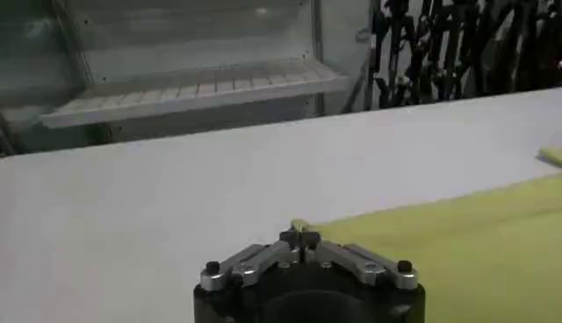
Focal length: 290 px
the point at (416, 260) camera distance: 20 centimetres
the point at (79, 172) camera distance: 36 centimetres
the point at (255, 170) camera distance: 33 centimetres
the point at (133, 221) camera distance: 27 centimetres
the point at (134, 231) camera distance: 26 centimetres
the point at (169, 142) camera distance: 42 centimetres
